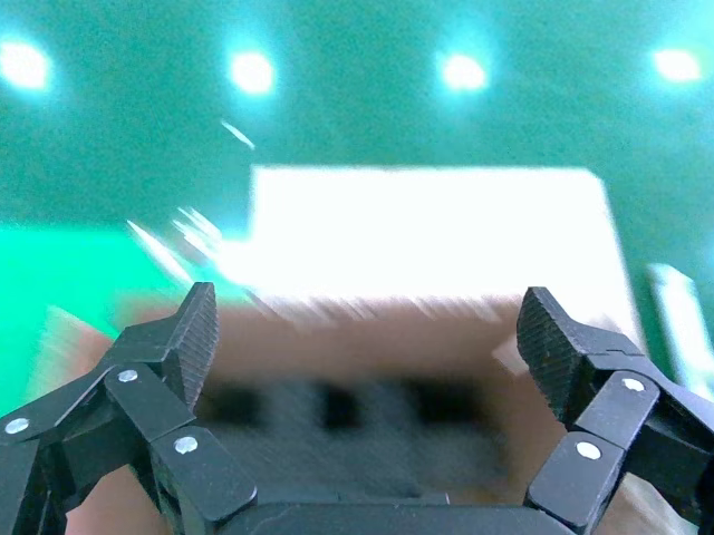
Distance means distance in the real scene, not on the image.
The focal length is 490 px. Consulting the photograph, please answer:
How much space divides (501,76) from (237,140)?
1.076 ft

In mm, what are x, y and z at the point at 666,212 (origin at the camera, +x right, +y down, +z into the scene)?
(332, -59, 531)

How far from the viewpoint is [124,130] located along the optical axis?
22.57 inches

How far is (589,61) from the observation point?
1.980 ft

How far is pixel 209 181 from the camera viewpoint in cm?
54.8

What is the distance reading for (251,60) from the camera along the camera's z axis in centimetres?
60.9

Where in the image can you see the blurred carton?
[367,369]

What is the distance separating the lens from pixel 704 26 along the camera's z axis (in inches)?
24.44

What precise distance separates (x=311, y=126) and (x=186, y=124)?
0.150 m

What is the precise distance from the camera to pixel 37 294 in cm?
48.9

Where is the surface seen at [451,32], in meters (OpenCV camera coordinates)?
(0.119, -0.298, 0.623)

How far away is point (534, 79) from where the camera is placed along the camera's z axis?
0.594m

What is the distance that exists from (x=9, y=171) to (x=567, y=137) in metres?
0.649

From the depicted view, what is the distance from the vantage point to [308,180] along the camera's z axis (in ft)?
1.795

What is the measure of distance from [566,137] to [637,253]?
153mm
